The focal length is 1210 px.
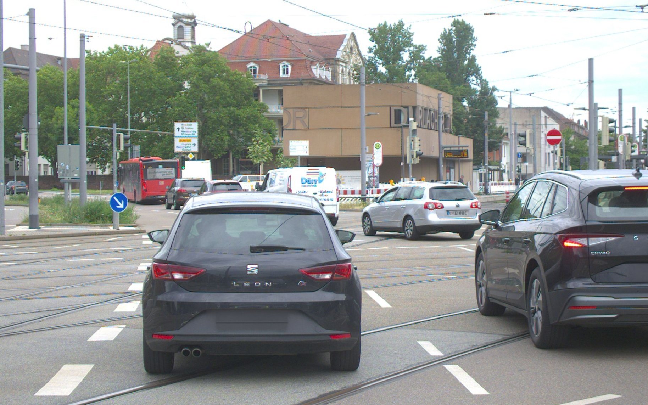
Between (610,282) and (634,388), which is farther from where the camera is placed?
(610,282)

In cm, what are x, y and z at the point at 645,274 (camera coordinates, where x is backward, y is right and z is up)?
(-980, 259, -57)

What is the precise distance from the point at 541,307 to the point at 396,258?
12526 mm

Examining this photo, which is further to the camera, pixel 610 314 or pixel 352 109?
pixel 352 109

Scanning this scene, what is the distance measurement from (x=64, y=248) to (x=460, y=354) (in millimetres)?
17807

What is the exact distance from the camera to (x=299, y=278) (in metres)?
8.75

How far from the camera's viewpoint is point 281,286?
8.71 metres

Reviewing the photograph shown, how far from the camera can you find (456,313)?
46.1 feet

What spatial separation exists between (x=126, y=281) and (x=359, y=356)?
33.6 ft

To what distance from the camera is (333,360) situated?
8.77m

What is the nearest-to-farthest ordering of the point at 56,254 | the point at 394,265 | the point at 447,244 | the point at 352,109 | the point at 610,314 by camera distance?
the point at 610,314 < the point at 394,265 < the point at 56,254 < the point at 447,244 < the point at 352,109

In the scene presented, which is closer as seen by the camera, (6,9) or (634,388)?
(634,388)

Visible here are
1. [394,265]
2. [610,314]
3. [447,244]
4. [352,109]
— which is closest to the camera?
[610,314]

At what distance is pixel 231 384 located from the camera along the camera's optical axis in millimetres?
9140

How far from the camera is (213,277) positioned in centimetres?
872

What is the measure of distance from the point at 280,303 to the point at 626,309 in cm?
293

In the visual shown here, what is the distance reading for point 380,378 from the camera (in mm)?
9487

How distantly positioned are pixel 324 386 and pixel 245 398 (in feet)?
2.42

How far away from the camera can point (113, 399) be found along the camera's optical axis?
28.3ft

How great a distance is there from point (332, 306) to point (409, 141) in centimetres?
7043

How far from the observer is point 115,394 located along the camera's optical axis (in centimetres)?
892

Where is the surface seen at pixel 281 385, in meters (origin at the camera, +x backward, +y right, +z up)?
(-9.05, -0.31, -1.36)

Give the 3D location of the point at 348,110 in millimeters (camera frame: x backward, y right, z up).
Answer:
(-79915, 1633, 6013)
